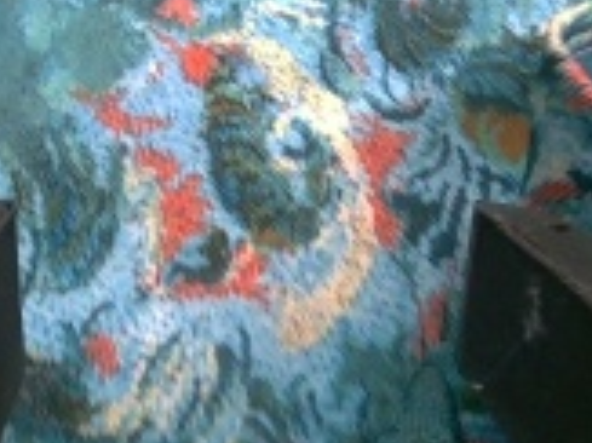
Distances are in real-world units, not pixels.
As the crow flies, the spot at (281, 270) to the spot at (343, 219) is 16 millimetres.
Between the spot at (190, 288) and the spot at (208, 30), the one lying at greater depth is the spot at (208, 30).
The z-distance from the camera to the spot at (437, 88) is 165 millimetres.
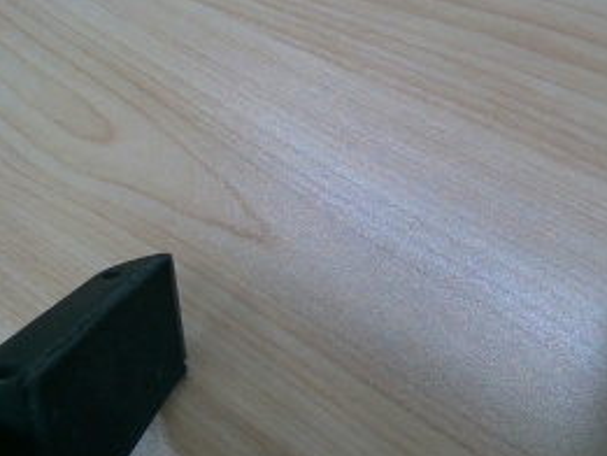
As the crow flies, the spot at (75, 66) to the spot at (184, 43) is 29 millimetres.
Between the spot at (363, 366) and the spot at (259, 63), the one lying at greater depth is the spot at (259, 63).
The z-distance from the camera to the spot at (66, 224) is 119 millimetres.
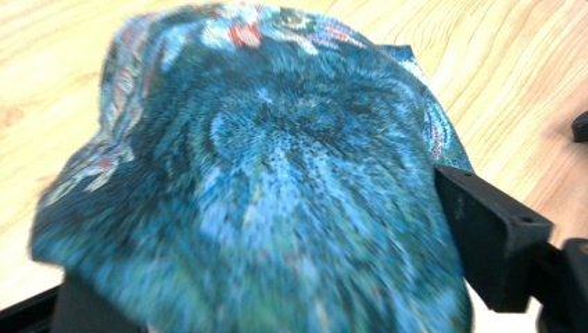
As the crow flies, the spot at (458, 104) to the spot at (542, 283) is 173 millimetres.
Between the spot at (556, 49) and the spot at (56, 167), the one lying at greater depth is the spot at (556, 49).
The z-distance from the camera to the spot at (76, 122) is 196 millimetres.
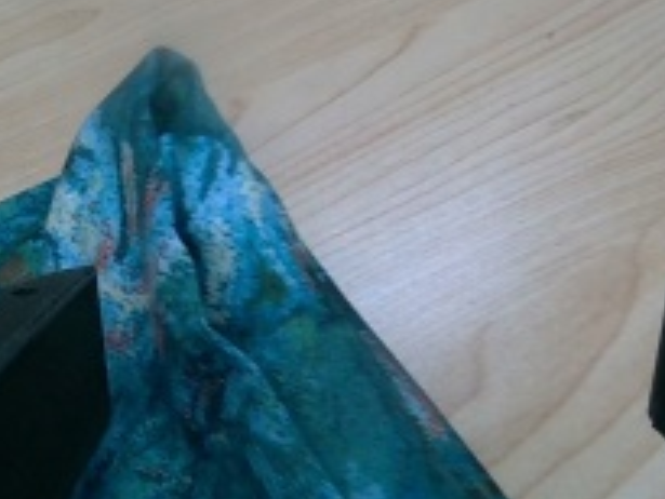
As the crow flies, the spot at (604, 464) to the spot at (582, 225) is 65 millimetres.
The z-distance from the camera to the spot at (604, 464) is 158 millimetres.
